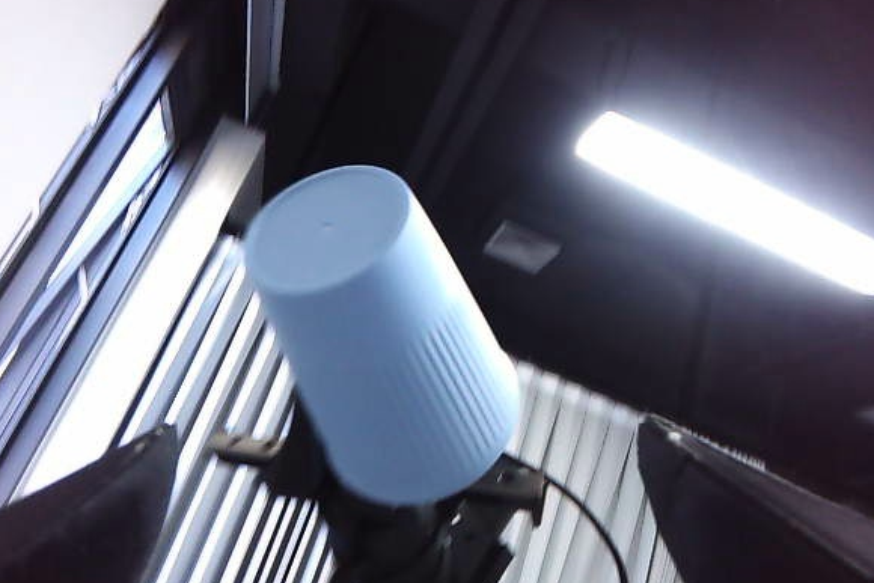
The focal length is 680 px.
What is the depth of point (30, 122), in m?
1.327
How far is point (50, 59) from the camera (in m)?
1.303
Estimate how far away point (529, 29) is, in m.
2.461
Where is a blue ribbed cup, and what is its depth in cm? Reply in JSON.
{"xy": [400, 363], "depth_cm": 23.1}
